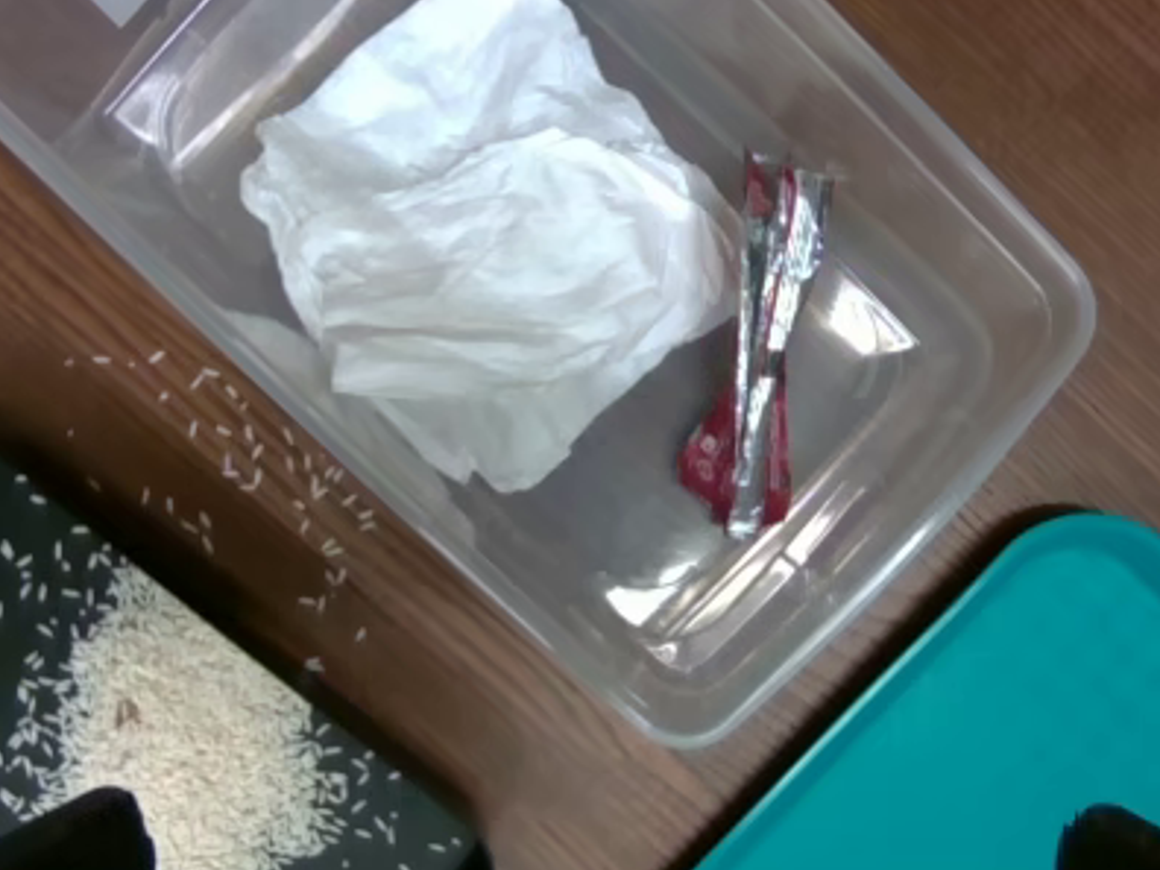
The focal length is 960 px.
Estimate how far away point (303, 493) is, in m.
0.365
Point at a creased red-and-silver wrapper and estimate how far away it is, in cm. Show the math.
Pixel: (733, 464)
Endpoints: (728, 533), (778, 161)
Apparent size = √((778 - 728)² + (533 - 161)²) = 375 px
Real size ≈ 12.7 cm
Depth = focal length · real size / apparent size = 960 · 12.7 / 375 = 32.5 cm
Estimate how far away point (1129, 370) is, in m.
0.383
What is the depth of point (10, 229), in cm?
35.5
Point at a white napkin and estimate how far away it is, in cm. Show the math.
Pixel: (505, 241)
Endpoints: (342, 66), (614, 396)
Apparent size = √((614 - 342)² + (396 - 66)²) = 428 px
Real size ≈ 15.5 cm
Depth = focal length · real size / apparent size = 960 · 15.5 / 428 = 34.8 cm
